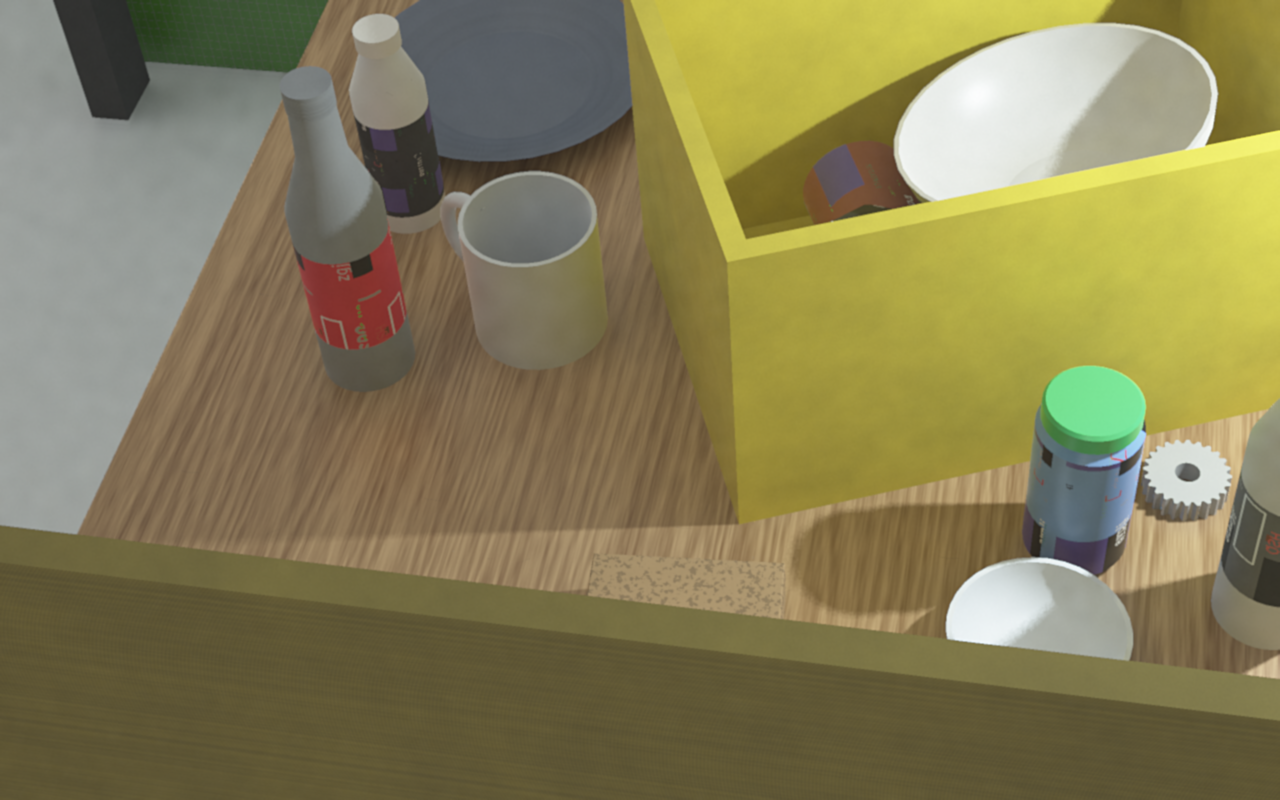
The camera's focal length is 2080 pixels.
Q1. Roughly how far is the gear @ [1180, 492] from the bottle @ [395, 126] in the actual scene, in feet?
A1. 1.8

Q2. Give me the range from the camera to the jar @ [1084, 468]. (Unit: feet)
A2. 3.7

Q3. Checking: how far is the gear @ [1180, 492] from my camera right now, in feet?
A3. 4.0

Q4. Estimate the distance between the camera and the mug @ [538, 295]. (Unit: feet)
A4. 4.3

Q5. What is the depth value of the spot at [558, 336], in feet?
A5. 4.4

Q6. The spot at [1209, 279] and the bottle @ [395, 126]: which of them is farther from the lens?
A6. bottle @ [395, 126]

Q7. What's the camera's distance to the spot at [1240, 452], in feet?
A7. 4.1

Q8. Say how far the jar @ [1084, 468] is from the mug @ [538, 295]. (Unit: feet)
A8. 1.2

